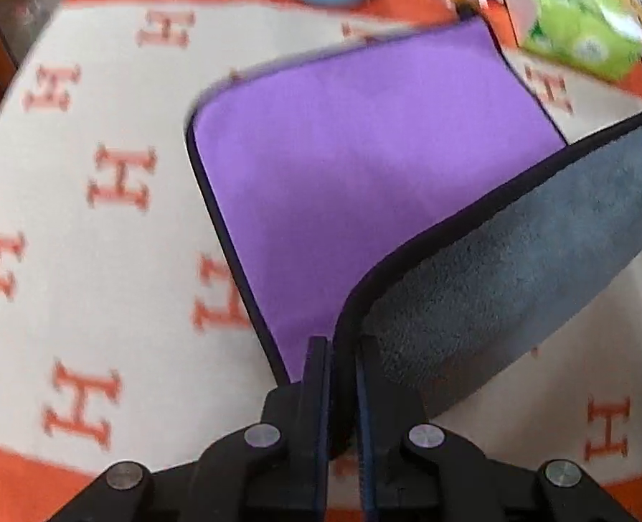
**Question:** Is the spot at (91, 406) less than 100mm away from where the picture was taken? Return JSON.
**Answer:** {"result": false}

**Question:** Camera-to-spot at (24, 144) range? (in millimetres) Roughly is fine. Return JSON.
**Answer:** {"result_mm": 276}

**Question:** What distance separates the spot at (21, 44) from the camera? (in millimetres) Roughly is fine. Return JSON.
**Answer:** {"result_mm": 881}

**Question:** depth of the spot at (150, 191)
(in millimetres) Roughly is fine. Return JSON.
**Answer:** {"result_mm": 275}

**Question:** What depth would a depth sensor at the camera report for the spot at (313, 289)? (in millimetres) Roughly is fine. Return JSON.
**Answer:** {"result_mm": 262}

